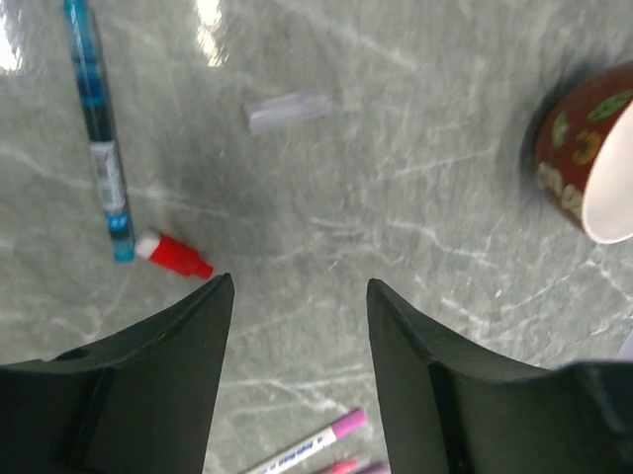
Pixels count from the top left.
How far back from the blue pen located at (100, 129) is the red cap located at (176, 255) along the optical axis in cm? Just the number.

3.7

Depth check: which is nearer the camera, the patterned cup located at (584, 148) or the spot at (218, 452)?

patterned cup located at (584, 148)

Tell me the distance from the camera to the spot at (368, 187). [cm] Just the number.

23.6

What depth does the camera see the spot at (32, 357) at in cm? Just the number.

20.4

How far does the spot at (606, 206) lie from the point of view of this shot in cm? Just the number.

26.8

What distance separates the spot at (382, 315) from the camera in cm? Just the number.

11.4

